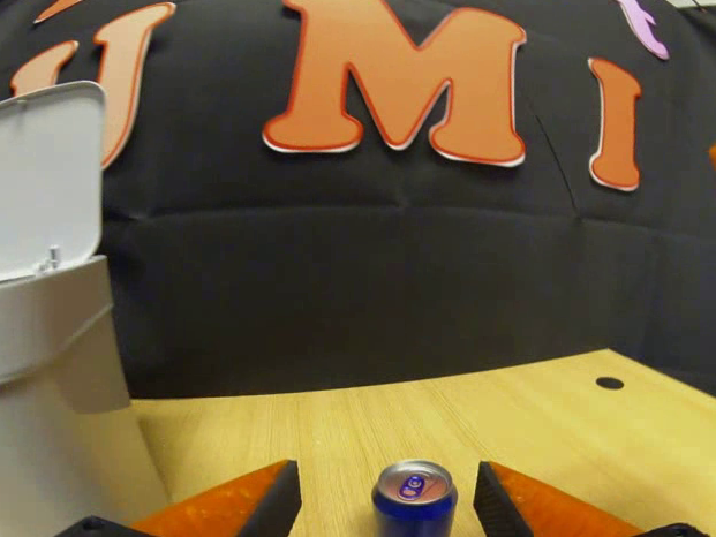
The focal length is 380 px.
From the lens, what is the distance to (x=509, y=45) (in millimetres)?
471

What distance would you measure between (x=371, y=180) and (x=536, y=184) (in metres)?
0.279

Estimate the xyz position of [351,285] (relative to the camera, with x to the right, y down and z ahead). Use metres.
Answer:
(-0.010, 0.027, 0.530)

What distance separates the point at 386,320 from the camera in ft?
1.831

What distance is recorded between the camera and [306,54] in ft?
1.400

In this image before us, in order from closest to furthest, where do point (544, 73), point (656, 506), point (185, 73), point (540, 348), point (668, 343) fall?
1. point (656, 506)
2. point (185, 73)
3. point (544, 73)
4. point (540, 348)
5. point (668, 343)

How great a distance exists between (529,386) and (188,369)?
0.576 metres

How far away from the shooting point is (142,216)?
1.429ft

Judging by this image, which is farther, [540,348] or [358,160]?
[540,348]

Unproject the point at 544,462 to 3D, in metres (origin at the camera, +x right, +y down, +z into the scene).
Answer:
(0.240, 0.278, 0.367)

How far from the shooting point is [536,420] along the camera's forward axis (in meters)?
0.466

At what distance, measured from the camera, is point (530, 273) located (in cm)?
59.7

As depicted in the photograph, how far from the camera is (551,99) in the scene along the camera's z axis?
0.514 metres

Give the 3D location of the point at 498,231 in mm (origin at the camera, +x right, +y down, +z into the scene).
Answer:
(223, -73, 559)

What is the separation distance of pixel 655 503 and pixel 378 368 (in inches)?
18.85

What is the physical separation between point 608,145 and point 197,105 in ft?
2.285

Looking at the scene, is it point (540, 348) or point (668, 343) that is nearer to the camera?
point (540, 348)

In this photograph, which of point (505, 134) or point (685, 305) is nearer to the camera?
point (505, 134)

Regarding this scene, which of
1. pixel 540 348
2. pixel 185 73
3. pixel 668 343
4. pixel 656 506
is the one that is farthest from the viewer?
pixel 668 343

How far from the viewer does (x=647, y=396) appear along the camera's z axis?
1.588 ft

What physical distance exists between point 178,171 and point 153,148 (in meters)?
0.055

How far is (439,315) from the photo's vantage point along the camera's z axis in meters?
0.578

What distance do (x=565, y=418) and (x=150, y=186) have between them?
0.715 meters
